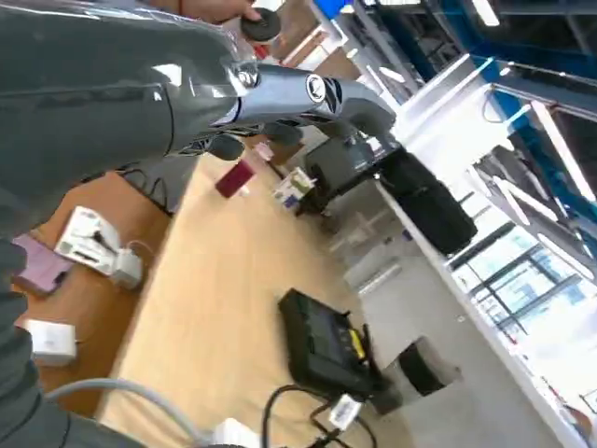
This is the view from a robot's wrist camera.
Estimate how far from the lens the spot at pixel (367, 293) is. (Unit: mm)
Maybe 1082 mm.
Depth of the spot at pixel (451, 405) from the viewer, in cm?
I'd say 71.5 cm.
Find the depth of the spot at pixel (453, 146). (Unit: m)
About 4.233 m from the camera.
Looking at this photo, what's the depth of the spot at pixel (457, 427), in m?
The spot at pixel (457, 427) sits about 0.683 m away.
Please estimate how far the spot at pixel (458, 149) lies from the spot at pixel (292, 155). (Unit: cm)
Looks like 334.7 cm.
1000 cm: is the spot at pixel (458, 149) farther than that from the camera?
No
